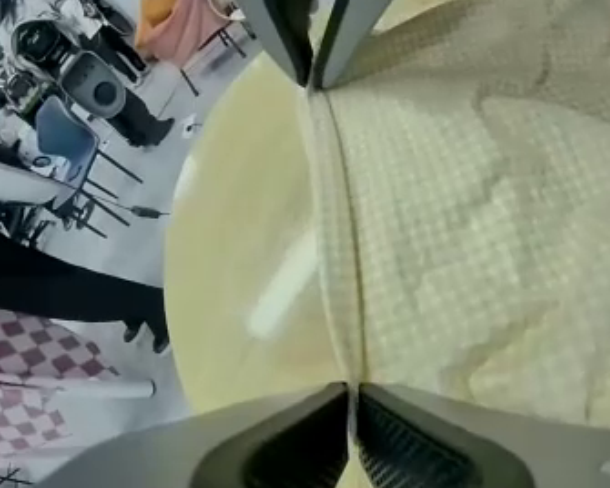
From where the picture was taken, the point at 310,68 is about eighteen centimetres away.
Out of the point at 190,46 and the point at 181,90, closest to the camera is the point at 190,46.
From the viewpoint of this photo, the point at 161,414 is one hundred twelve centimetres away.
